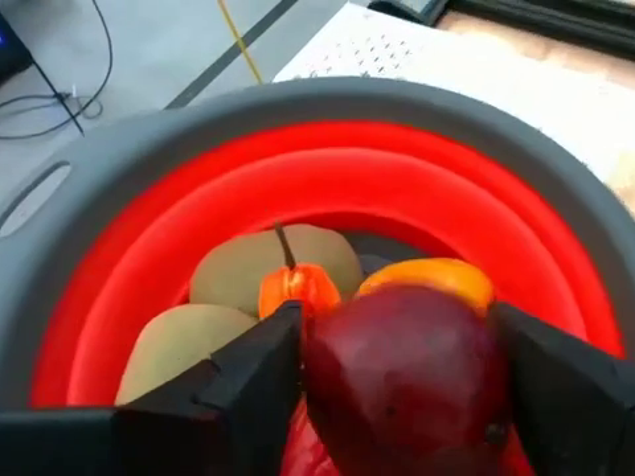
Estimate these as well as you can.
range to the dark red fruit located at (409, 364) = 8.0 centimeters
